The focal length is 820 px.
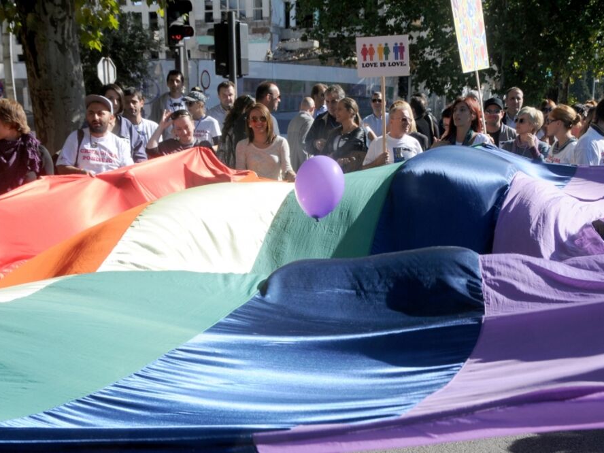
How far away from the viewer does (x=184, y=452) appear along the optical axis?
258 centimetres

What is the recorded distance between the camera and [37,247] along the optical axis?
5676 mm

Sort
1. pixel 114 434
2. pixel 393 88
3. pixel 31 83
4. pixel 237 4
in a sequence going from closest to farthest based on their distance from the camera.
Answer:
1. pixel 114 434
2. pixel 31 83
3. pixel 393 88
4. pixel 237 4

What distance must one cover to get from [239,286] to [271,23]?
60376 millimetres

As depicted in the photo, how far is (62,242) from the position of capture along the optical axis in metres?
5.24

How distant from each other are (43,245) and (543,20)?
735 inches

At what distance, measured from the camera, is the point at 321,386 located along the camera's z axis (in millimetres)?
2947

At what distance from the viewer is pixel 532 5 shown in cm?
2157

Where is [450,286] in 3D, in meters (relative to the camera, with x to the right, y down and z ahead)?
(0.63, 0.25, 3.44)

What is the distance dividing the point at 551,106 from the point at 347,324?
910 centimetres

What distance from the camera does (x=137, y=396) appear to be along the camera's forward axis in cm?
285

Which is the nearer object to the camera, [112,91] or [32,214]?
[32,214]

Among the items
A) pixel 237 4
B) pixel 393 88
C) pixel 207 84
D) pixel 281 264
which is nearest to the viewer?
pixel 281 264

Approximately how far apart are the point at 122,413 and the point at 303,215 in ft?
9.26

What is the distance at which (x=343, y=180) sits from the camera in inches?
195

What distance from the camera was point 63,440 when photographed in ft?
8.46

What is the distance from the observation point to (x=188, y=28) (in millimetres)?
11951

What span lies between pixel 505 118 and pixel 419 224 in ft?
19.3

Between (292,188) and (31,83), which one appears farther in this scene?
(31,83)

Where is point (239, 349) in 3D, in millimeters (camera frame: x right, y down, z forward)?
(-247, 490, 3240)

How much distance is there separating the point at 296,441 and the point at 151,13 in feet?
226

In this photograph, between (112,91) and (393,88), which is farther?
(393,88)

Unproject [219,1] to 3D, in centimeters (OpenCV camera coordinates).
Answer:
(-673, -1836, 6653)
